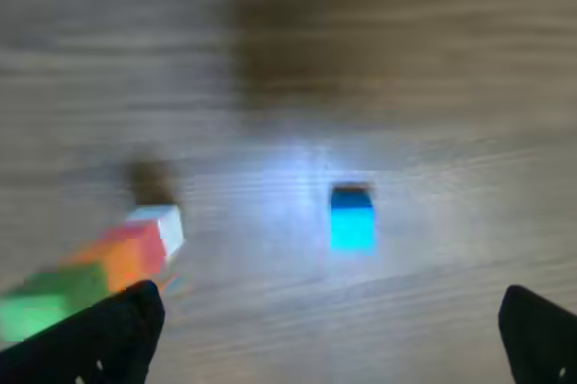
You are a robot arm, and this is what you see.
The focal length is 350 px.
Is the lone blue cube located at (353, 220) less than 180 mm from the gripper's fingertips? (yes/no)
yes
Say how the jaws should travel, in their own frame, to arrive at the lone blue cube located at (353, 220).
right 12 mm, down 36 mm, forward 101 mm
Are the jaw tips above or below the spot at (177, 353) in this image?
above
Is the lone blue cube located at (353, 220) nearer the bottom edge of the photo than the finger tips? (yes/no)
no
